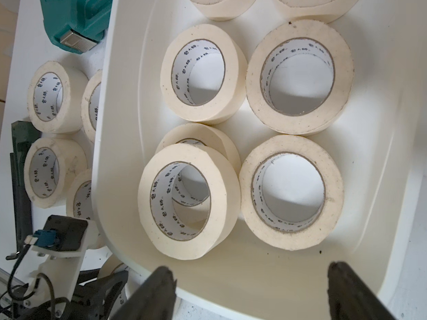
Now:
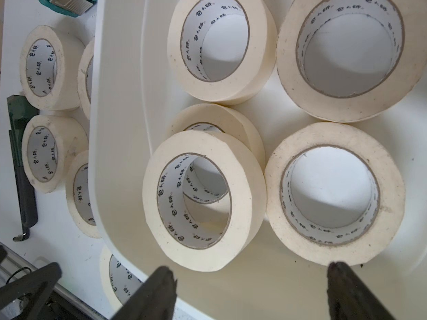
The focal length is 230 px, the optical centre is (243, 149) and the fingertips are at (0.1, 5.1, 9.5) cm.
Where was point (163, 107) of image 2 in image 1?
[155, 127]
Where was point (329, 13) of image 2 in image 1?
[285, 54]
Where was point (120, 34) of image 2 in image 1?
[122, 69]
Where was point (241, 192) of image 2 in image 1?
[218, 190]
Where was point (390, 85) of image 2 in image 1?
[327, 106]
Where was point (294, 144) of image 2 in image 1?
[260, 152]
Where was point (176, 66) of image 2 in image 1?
[167, 94]
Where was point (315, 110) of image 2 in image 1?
[276, 125]
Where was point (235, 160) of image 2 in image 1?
[214, 165]
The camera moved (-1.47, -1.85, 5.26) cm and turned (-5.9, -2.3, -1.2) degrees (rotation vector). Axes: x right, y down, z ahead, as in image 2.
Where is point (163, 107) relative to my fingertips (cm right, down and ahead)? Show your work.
In image 1: (155, 127)
Lens distortion: small
With the camera's turn undone = (155, 127) rotated by (5.9, 2.3, 1.2) degrees = (165, 102)
Shift in y = 102 - 107 = -5 px, too small to triangulate
Depth ≈ 28.4 cm
Right of the camera ≈ -10.0 cm
Down from the camera ≈ -4.9 cm
From the fingertips = (right, down, depth) - fingertips = (-10.0, -4.9, 28.4) - (0.1, 5.1, 9.5) = (-10.1, -10.0, 18.9) cm
Between the fingers? no
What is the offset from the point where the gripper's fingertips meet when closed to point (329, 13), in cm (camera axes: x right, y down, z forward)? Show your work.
In image 1: (285, 54)
Lens distortion: small
With the camera's turn undone = (285, 54) rotated by (5.9, 2.3, 1.2) degrees = (299, 25)
Shift in x = 299 - 329 = -30 px
Pixels from centre = 299 - 243 = 56 px
Depth = (focal length · move right - pixels from centre · move ahead) / shift = (230 · (-1.47) - 56 · 5.26) / (-30) = (-338.1 - 294.56) / (-30) = -632.66 / (-30) = 21.1 cm
Right of the camera ≈ 7.8 cm
Down from the camera ≈ -11.6 cm
From the fingertips = (right, down, depth) - fingertips = (7.8, -11.6, 21.1) - (0.1, 5.1, 9.5) = (7.7, -16.7, 11.6) cm
Between the fingers? no
